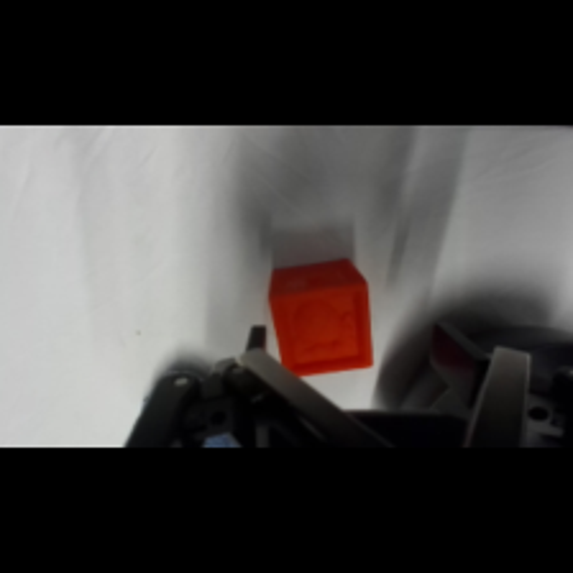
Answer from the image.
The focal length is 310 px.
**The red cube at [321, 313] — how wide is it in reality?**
approx. 5.3 centimeters

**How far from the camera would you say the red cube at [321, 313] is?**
approx. 17.9 centimeters

